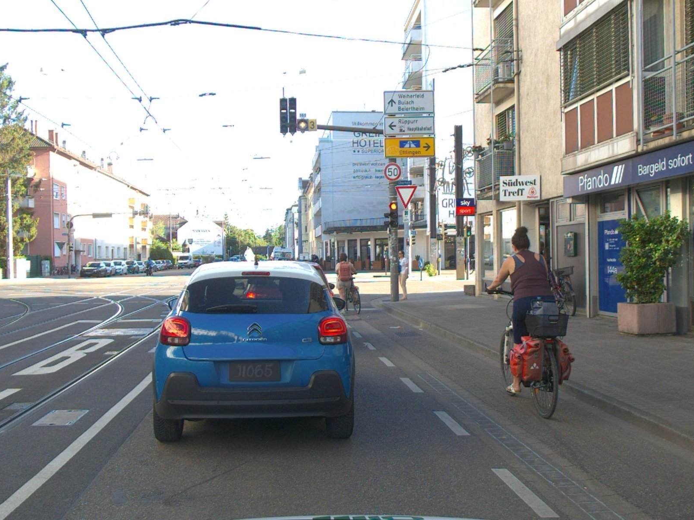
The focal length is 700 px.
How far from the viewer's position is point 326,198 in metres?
74.1

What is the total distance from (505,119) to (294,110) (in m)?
6.77

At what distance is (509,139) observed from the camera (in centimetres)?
1916

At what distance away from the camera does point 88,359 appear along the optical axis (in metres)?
10.6

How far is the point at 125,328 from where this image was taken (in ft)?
49.7

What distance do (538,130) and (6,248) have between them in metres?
55.0

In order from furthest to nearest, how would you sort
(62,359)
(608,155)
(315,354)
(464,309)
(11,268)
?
(11,268) > (464,309) > (608,155) > (62,359) > (315,354)

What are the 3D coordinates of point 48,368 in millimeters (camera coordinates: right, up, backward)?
(-4177, -1448, -9712)

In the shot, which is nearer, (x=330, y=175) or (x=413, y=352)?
(x=413, y=352)

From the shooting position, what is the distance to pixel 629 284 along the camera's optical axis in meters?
11.8

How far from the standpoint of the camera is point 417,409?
7.34 m

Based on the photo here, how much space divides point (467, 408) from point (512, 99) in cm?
1404

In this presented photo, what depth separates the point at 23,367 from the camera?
9931 millimetres

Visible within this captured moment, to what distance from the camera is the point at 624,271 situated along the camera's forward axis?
1177 centimetres

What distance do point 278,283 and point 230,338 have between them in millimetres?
568

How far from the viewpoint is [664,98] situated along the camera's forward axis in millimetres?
11216

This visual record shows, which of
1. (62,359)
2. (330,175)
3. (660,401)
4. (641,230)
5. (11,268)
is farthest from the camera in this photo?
(330,175)

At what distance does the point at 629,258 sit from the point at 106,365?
848cm

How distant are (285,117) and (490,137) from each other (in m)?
6.59

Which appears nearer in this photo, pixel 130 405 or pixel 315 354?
pixel 315 354

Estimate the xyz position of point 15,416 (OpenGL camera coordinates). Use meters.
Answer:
(-3.26, -1.47, -6.82)

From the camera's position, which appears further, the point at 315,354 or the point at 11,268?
the point at 11,268

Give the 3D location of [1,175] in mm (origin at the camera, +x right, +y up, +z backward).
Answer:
(-27919, 6516, -55944)
